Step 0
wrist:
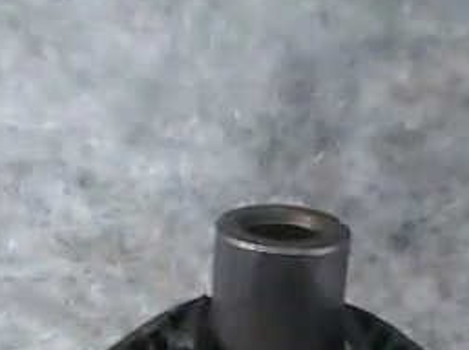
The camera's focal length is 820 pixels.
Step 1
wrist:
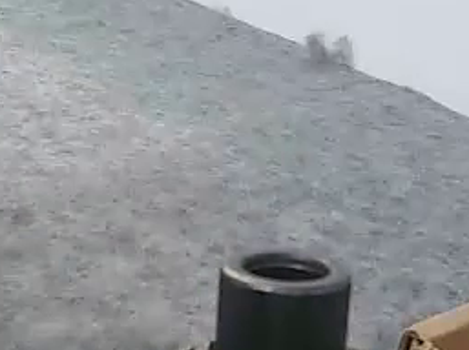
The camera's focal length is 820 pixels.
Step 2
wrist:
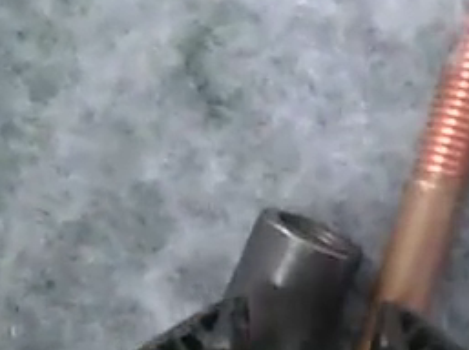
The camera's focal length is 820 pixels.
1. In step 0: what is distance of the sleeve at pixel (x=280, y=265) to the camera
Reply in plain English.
The camera is 109 millimetres from the sleeve at pixel (x=280, y=265).
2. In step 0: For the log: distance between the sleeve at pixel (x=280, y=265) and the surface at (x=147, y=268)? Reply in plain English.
It comes to 39 millimetres.
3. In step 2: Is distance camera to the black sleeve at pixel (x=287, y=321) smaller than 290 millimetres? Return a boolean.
True
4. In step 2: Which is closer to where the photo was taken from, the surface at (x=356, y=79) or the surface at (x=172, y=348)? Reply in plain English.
The surface at (x=172, y=348) is nearer the lens.
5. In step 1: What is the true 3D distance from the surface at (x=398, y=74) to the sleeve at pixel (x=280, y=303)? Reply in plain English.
Looks like 413 millimetres.
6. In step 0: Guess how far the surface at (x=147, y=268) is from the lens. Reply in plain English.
Somewhere near 142 millimetres.
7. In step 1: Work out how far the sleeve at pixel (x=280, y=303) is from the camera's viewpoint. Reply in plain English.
Roughly 109 millimetres.
